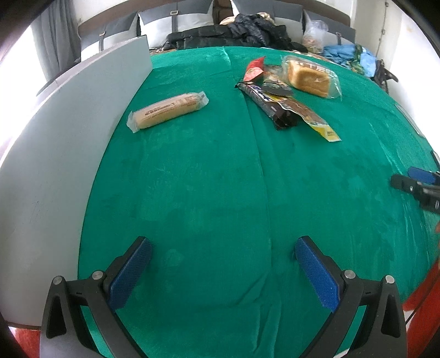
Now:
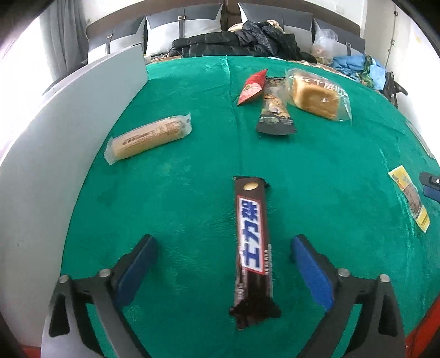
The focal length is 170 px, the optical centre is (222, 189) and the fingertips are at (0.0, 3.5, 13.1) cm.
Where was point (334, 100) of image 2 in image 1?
[326, 80]
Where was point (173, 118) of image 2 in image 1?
[189, 94]
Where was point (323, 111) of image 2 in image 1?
[316, 90]
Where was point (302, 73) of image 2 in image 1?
[296, 58]
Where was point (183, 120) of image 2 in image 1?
[199, 95]
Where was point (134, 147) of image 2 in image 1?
[156, 117]
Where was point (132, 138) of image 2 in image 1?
[154, 110]
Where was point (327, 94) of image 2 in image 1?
[319, 75]
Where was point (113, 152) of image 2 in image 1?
[136, 121]
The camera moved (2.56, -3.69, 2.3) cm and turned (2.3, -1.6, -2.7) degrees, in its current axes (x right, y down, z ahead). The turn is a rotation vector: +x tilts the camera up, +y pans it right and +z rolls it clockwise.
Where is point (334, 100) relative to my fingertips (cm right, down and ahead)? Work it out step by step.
Match in image 1: (326, 80)
Lens distortion: too large to triangulate
Estimated depth ~ 17.9 cm
Right of the camera ~ 16.0 cm
Down from the camera ~ -12.8 cm
From the fingertips = (right, down, depth) - fingertips = (16.0, -12.8, 17.9) - (0.0, 3.5, 13.1) = (16.0, -16.3, 4.8) cm
If I closed now, would that point be between the fingertips? no
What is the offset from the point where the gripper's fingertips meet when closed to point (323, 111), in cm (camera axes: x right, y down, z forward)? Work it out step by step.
Match in image 1: (316, 90)
Lens distortion: too large to triangulate
Estimated depth ~ 20.3 cm
Right of the camera ~ 15.1 cm
Down from the camera ~ -11.6 cm
From the fingertips = (right, down, depth) - fingertips = (15.1, -11.6, 20.3) - (0.0, 3.5, 13.1) = (15.1, -15.1, 7.2) cm
If I closed now, would that point be between the fingertips? no
